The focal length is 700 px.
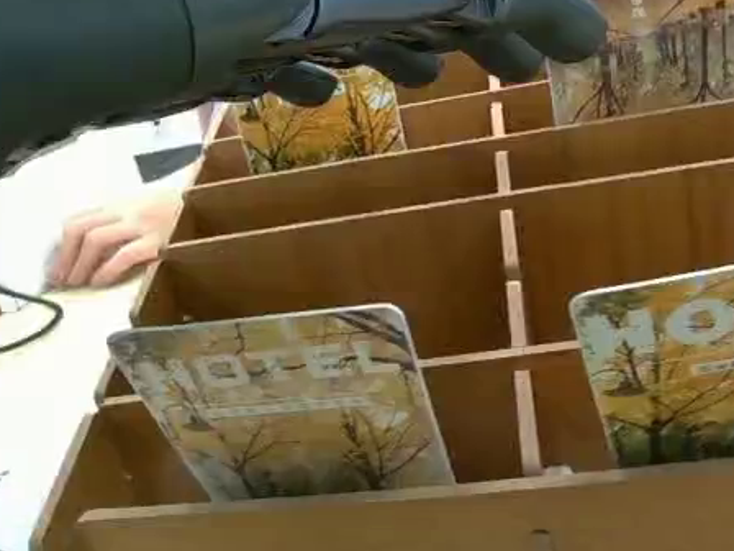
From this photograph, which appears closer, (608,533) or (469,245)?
(608,533)

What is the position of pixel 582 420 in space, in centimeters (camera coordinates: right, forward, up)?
(4.6, 14.7, -3.1)

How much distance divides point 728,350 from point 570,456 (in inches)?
2.24

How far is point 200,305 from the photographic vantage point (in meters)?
0.209

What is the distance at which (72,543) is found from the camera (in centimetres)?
15.4

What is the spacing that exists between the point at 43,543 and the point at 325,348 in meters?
0.076

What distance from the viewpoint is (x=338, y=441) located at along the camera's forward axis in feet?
0.458

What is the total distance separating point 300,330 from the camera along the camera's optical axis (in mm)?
120

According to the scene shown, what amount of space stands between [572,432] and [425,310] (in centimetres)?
6.0

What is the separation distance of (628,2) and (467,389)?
11.6 cm

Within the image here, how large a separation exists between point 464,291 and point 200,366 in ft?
0.279

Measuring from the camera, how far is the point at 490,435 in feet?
0.501

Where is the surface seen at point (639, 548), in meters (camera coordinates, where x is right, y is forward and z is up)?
(0.049, 0.125, -0.049)

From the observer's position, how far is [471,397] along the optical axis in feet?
0.492

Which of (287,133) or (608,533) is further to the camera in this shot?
(287,133)

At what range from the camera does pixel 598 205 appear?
0.176 meters

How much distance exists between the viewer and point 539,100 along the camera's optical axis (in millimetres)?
212

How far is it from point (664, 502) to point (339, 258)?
4.13 inches

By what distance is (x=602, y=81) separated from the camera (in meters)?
0.196

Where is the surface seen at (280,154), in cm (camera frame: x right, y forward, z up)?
(-2.8, 23.4, 4.0)
